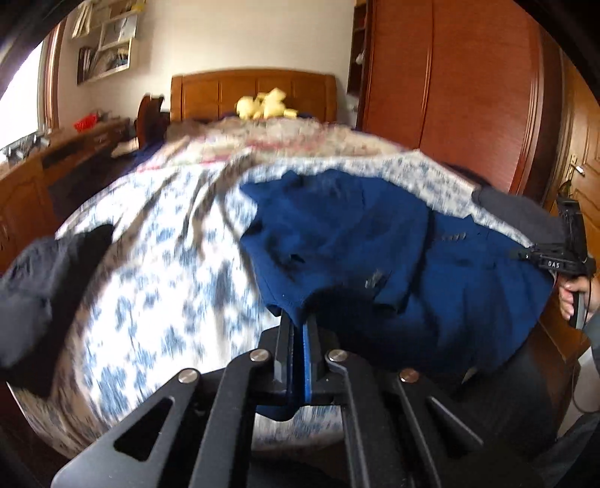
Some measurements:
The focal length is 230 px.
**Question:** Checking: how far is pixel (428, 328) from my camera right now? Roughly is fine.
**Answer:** 22 centimeters

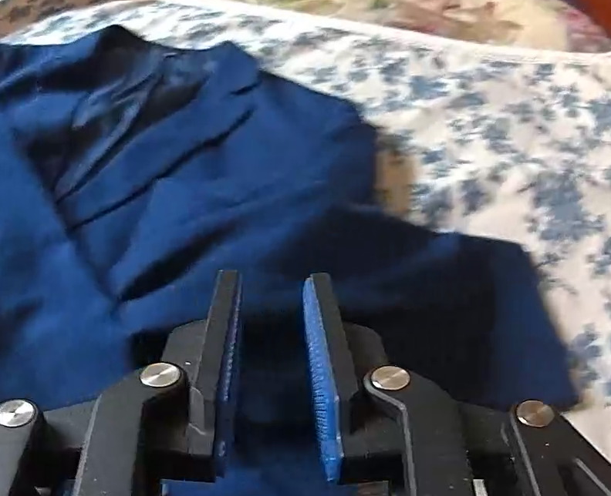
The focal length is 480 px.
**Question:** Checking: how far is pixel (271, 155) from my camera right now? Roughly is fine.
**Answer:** 35 centimeters

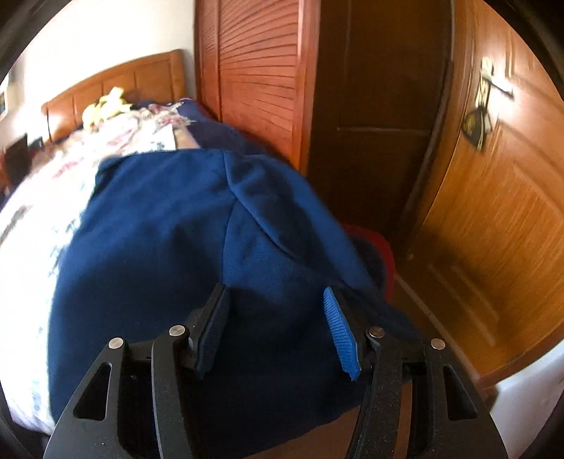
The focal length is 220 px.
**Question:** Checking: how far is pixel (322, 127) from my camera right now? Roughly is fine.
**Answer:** 37 centimeters

